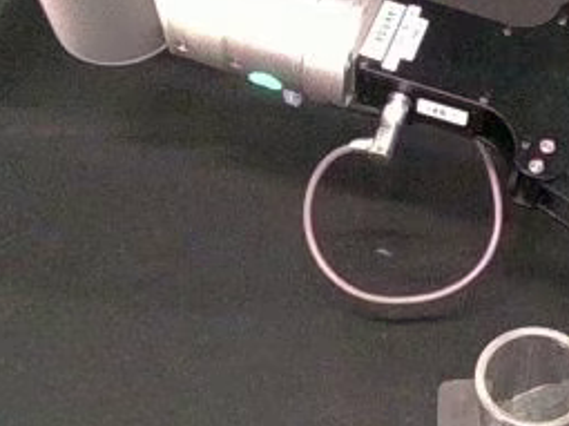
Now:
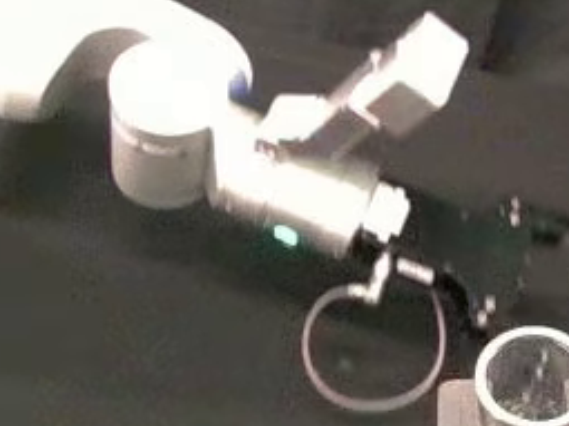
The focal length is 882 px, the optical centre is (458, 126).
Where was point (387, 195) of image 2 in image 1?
[395, 14]
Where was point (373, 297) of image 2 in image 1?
[382, 150]
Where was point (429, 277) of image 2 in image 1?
[463, 120]
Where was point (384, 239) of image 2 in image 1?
[392, 69]
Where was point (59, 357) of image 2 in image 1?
[19, 262]
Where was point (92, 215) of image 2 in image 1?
[79, 97]
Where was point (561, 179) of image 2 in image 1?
out of view
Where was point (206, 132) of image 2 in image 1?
out of view
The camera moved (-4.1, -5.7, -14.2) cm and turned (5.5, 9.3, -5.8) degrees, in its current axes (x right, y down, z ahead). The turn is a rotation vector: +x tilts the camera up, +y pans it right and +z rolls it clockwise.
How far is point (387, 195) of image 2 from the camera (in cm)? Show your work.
Same point in image 1: (395, 14)
Lens distortion: small
Without the rotation = (395, 14) rotated by (-5.5, -9.3, 5.8) degrees = (257, 84)
Parallax in x = 257 − 387 = -130 px
Pixels from centre = 257 − 458 = -201 px
Depth = (focal length × move right − pixels from centre × move ahead) ÷ parallax = (882 × (-4.1) − (-201) × (-14.2)) ÷ (-130) = (-3616.2 − 2854.2) ÷ (-130) = -6470.4 ÷ (-130) = 49.8 cm
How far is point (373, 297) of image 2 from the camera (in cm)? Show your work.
Same point in image 1: (382, 150)
Lens distortion: small
Without the rotation = (382, 150) rotated by (-5.5, -9.3, 5.8) degrees = (227, 222)
Parallax in x = 227 − 373 = -146 px
Pixels from centre = 227 − 458 = -231 px
Depth = (focal length × move right − pixels from centre × move ahead) ÷ parallax = (882 × (-4.1) − (-231) × (-14.2)) ÷ (-146) = (-3616.2 − 3280.2) ÷ (-146) = -6896.4 ÷ (-146) = 47.2 cm
